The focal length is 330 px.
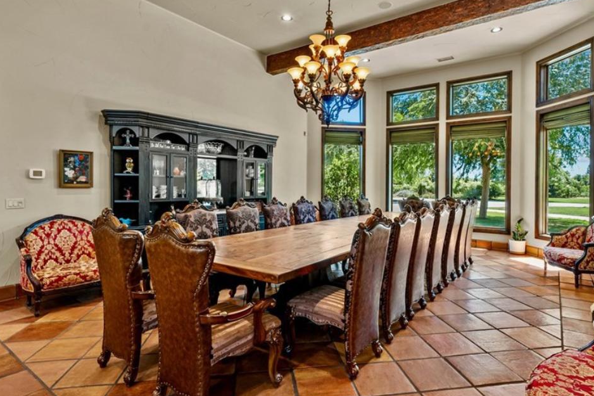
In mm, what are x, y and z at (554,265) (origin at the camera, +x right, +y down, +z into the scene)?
(3351, 877, 4154)

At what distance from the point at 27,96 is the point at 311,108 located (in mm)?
3079

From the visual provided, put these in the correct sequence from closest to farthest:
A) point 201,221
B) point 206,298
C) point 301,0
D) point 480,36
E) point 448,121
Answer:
1. point 206,298
2. point 201,221
3. point 301,0
4. point 480,36
5. point 448,121

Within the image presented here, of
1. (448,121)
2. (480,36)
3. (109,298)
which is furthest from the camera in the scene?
(448,121)

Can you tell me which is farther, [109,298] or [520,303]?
[520,303]

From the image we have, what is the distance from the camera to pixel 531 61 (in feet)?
18.2

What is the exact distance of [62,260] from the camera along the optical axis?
12.7 feet

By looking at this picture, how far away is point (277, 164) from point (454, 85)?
4.00m

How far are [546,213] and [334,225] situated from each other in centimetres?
408

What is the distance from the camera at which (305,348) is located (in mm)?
2643

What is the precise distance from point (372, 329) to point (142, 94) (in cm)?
415

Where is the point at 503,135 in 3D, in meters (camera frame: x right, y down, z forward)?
(3.98, -1.20, 6.14)

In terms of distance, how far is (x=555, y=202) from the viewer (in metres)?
5.36

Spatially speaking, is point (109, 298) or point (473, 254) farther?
point (473, 254)

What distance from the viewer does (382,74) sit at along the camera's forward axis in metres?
7.13

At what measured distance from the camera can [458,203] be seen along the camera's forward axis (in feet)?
13.7

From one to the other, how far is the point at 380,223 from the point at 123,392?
6.30 ft

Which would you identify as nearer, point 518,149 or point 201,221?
point 201,221

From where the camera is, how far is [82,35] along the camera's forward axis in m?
4.00

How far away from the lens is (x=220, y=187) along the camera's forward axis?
5.58 metres

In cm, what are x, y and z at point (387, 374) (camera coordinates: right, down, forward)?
(62, 119, 225)

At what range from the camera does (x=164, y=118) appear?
14.6 ft

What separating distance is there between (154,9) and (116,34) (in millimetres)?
681
